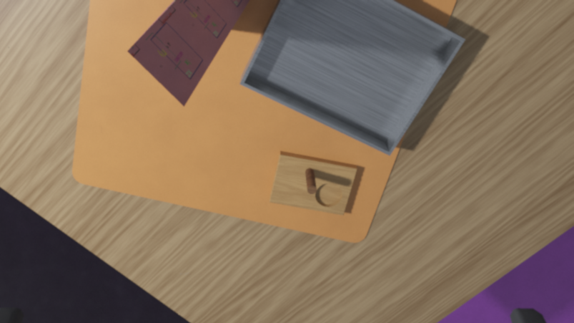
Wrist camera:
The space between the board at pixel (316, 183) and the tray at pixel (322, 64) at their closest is 1.3 inches.
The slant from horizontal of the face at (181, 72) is 77 degrees.
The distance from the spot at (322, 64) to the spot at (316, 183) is 4.8 inches.
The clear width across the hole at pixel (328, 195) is 1.1 inches.
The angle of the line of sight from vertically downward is 25 degrees.
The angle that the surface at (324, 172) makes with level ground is 0 degrees.
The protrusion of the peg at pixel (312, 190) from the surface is 1.5 inches.
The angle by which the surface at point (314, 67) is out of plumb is 90 degrees.
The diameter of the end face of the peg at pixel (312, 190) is 0.4 inches.
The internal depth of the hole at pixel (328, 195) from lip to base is 0.2 inches.
